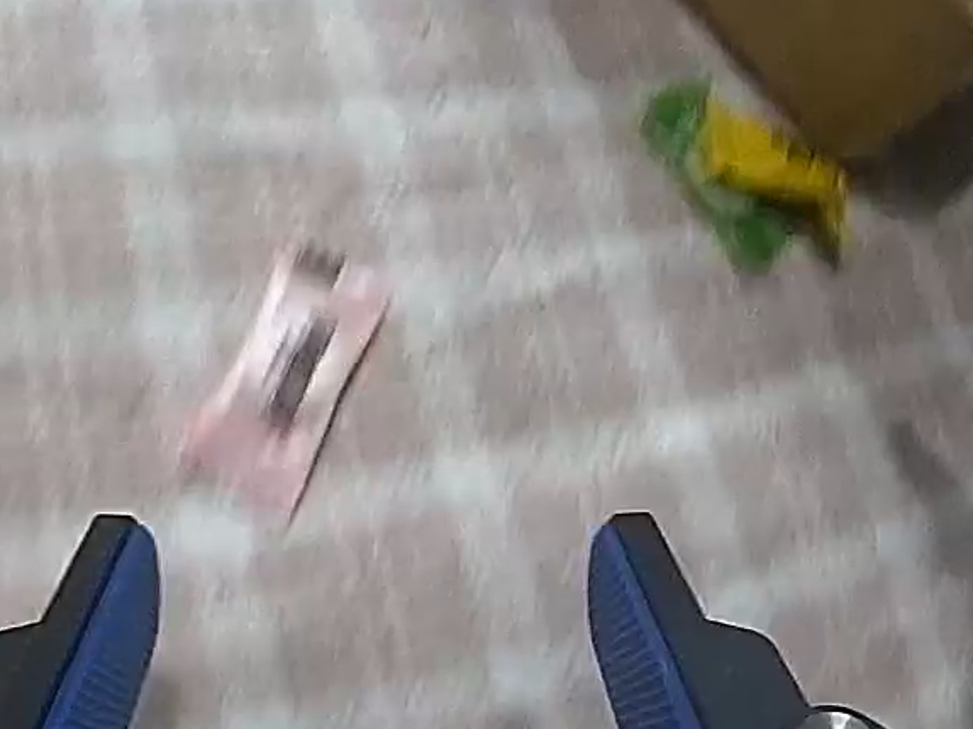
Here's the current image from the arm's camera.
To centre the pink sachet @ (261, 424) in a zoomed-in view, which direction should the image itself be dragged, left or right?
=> right
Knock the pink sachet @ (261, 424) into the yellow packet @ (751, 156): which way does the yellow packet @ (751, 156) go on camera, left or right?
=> right
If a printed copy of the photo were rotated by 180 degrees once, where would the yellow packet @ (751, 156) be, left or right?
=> left
